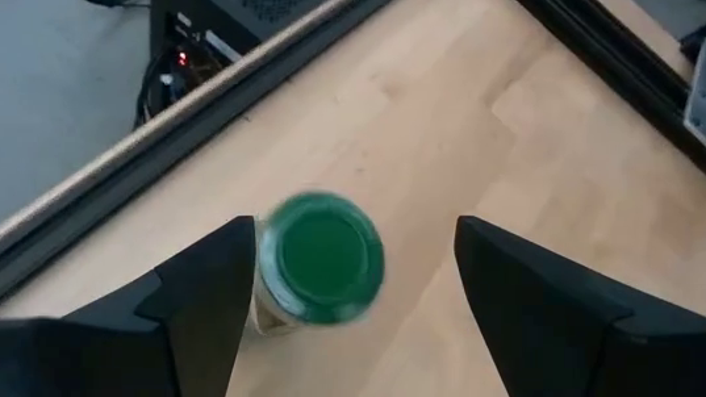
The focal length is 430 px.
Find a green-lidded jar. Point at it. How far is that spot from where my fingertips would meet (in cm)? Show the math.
Where the fingertips would meet: at (354, 242), depth ≈ 11.0 cm
Green-lidded jar: at (316, 262), depth ≈ 13.6 cm
Ahead = object depth - fingertip depth = 13.6 - 11.0 = 2.6 cm
Right of the fingertips ≈ -1.0 cm
Down from the fingertips ≈ 1.1 cm
Total distance = sqrt(ahead^2 + right^2 + down^2) = sqrt(2.6^2 + (-1.0)^2 + 1.1^2) = 3.0 cm
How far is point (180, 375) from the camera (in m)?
0.063
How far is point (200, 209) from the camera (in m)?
0.236
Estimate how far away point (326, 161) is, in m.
0.277
